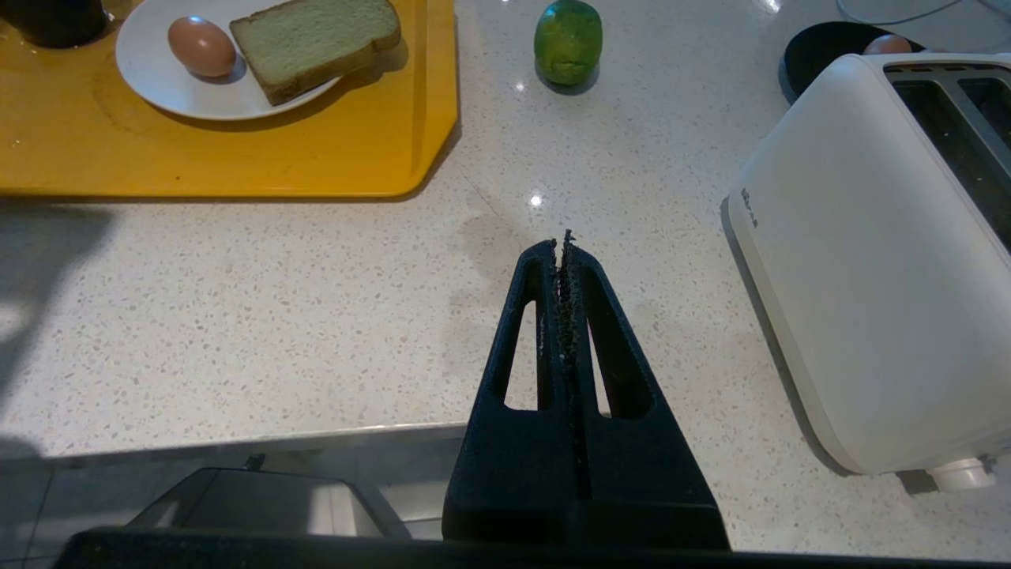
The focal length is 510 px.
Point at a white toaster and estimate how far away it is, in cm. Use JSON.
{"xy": [869, 204], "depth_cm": 27.6}
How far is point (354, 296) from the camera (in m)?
0.357
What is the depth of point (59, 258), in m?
0.349
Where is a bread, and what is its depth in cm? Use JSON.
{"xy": [306, 40], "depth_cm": 42.7}
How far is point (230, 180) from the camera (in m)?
0.393
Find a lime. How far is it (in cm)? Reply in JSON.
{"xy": [570, 30], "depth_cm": 43.8}
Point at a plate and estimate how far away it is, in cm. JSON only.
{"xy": [223, 97], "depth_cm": 42.1}
